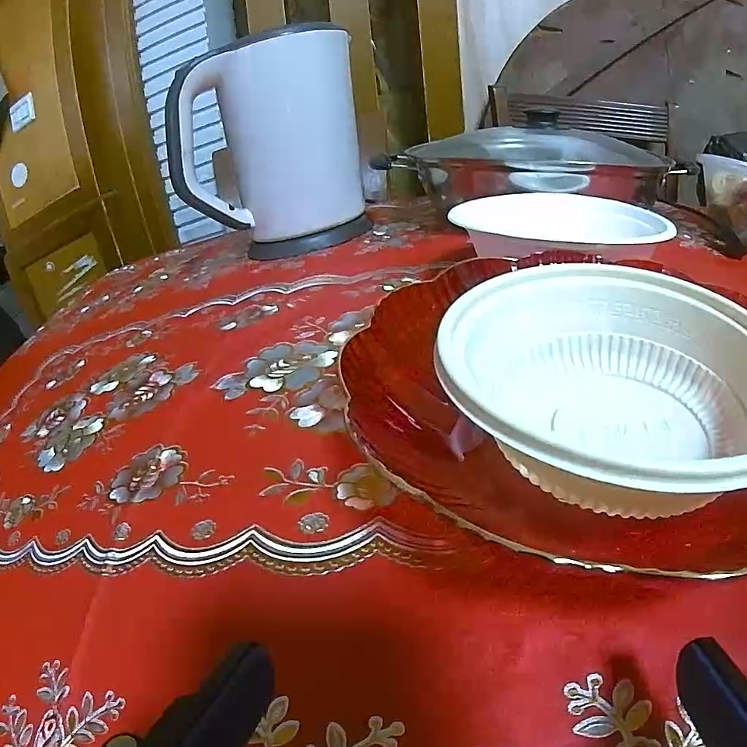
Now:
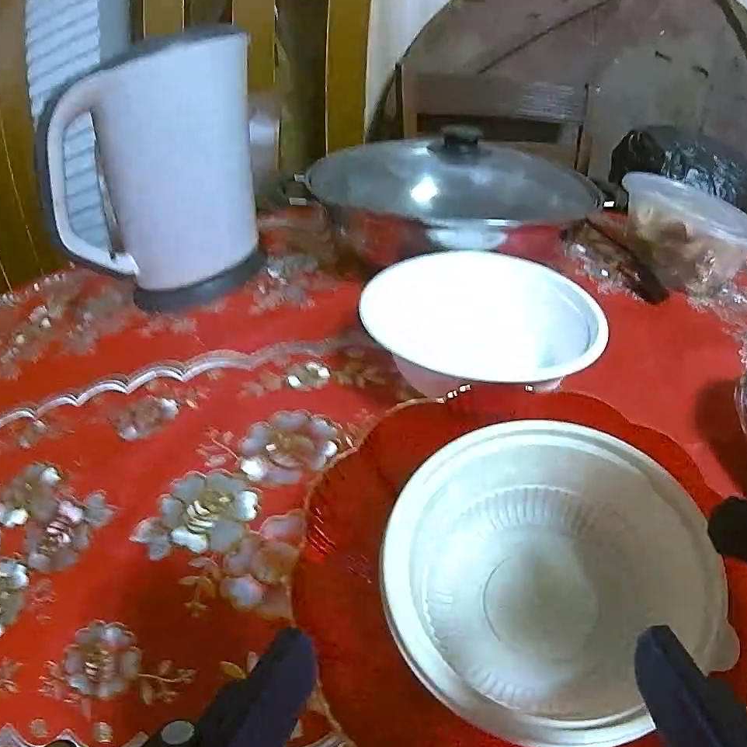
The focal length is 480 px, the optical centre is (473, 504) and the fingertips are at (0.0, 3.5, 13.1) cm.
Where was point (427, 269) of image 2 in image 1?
[512, 199]
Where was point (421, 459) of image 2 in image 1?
[489, 277]
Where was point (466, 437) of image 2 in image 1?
[537, 268]
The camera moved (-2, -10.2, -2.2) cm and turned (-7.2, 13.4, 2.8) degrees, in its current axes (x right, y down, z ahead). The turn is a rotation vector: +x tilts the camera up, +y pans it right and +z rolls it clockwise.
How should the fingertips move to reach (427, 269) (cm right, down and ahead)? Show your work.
Match in image 1: (512, 199)
Lens distortion: too large to triangulate
Estimated depth ≈ 28.8 cm
Right of the camera ≈ -3.0 cm
Down from the camera ≈ -15.4 cm
Offset = (right, down, depth) - fingertips = (-3.0, -15.4, 28.8) - (0.0, 3.5, 13.1) = (-3.0, -18.9, 15.7) cm
If I closed now, would that point be between the fingertips? no
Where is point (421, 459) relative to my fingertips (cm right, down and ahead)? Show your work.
Match in image 1: (489, 277)
Lens distortion: large, but it mostly cancels out here
Without the rotation = (489, 277) rotated by (7.2, -13.4, -2.8) degrees = (358, 194)
Disparity in y = 194 - 459 = -265 px
Pixels from centre = 194 - 504 = -310 px
Depth = (focal length · move down - pixels from centre · move ahead) / disparity = (480 · (-10.2) - (-310) · (-2.2)) / (-265) = (-4896 - 682) / (-265) = -5578 / (-265) = 21.0 cm
Right of the camera = (x - centre x) · depth / focal length = (421 - 473) · 21.0 / 480 = -2.3 cm
Down from the camera = (y - centre y) · depth / focal length = (459 - 504) · 21.0 / 480 = -2.0 cm
Offset = (right, down, depth) - fingertips = (-2.3, -2.0, 21.0) - (0.0, 3.5, 13.1) = (-2.3, -5.5, 7.9) cm
If I closed now, would that point be between the fingertips? no
